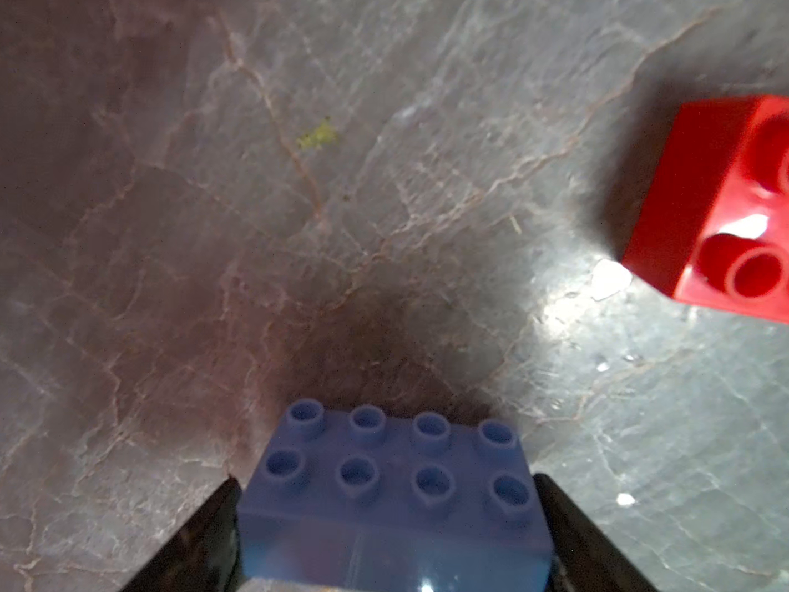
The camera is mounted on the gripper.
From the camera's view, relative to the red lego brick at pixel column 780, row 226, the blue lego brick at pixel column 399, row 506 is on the left.
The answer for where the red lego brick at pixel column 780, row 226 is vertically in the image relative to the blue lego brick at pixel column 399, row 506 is up.
